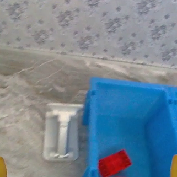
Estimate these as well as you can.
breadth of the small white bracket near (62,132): 6.8 cm
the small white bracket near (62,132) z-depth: 38.5 cm
